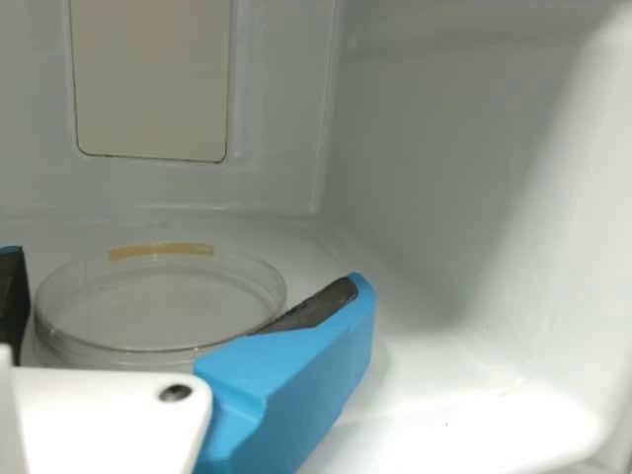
Input: In this picture, how far from the camera is the spot at (620, 222)?
Output: 12.6 centimetres
Input: Could you estimate how far the spot at (626, 113) is from the camera?
Output: 12.5 centimetres
Input: I'd like the distance from the camera to the spot at (610, 243).
Output: 12.9 centimetres
Input: Compute the norm of the vector from the spot at (626, 113) to the spot at (620, 222).
Output: 3.1 centimetres
